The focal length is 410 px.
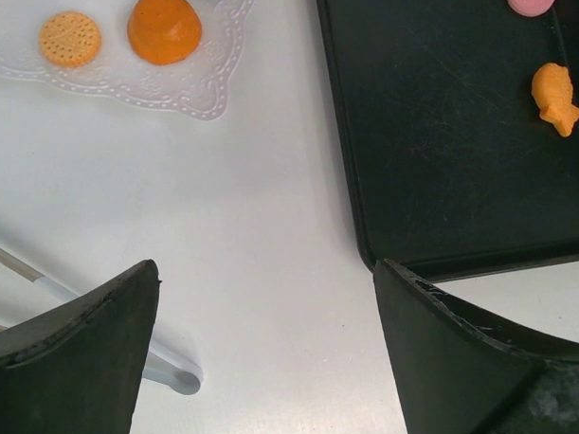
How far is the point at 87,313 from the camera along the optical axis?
0.09m

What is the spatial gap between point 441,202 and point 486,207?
4.1 cm

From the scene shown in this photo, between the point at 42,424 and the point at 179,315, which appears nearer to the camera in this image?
the point at 42,424

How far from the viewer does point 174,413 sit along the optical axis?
309 millimetres

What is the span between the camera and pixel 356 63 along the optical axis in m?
0.36

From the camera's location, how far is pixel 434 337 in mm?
97

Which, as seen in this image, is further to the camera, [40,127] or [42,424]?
[40,127]

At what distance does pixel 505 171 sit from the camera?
0.36m

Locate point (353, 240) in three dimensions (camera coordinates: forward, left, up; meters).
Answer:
(0.342, -0.053, -0.019)

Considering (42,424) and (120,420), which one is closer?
(42,424)

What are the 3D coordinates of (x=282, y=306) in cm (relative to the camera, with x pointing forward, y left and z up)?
(32.9, 0.6, -7.2)

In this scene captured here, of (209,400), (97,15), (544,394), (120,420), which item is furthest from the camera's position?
(97,15)

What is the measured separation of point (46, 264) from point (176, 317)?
112 millimetres

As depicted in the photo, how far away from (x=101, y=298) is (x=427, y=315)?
0.269 ft

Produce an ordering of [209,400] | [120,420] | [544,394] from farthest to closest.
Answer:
[209,400]
[120,420]
[544,394]

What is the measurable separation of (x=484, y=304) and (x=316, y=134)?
20.2 centimetres

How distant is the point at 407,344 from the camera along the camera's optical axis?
11.7 cm

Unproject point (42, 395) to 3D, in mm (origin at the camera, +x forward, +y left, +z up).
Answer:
(71, 45, -32)

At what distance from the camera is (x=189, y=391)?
31.1cm

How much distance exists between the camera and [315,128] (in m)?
0.35

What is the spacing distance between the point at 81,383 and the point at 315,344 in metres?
0.26

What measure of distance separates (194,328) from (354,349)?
130 millimetres

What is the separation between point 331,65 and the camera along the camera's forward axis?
1.112 feet
